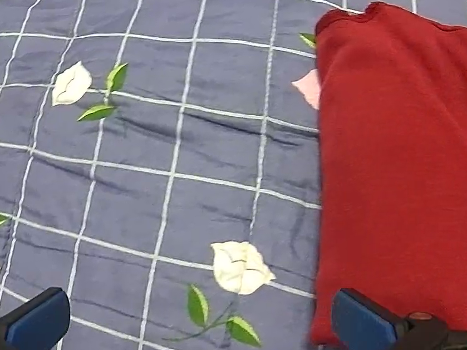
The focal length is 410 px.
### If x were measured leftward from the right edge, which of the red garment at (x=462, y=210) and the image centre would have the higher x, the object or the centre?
The centre.

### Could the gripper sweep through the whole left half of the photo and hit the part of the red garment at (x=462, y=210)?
No.

